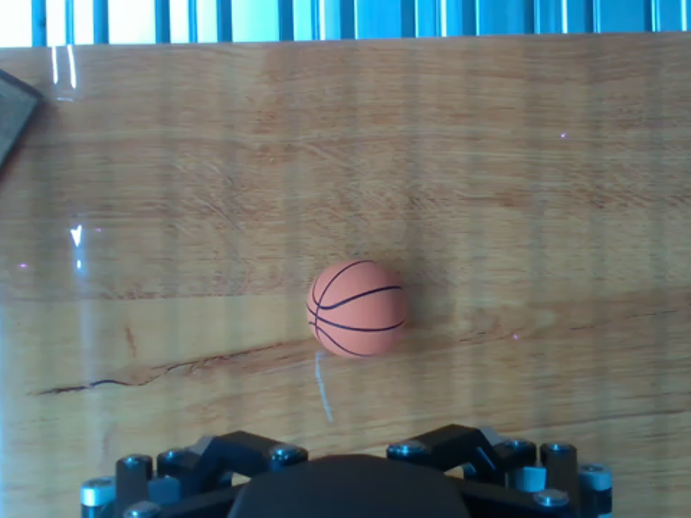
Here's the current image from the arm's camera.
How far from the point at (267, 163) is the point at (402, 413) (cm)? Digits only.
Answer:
18.5
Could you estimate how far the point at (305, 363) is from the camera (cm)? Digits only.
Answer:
42.4
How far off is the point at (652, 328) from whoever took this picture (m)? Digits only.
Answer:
0.423
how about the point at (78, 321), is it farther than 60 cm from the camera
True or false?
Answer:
False.
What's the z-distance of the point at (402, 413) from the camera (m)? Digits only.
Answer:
0.423
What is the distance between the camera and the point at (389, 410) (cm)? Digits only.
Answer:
42.4
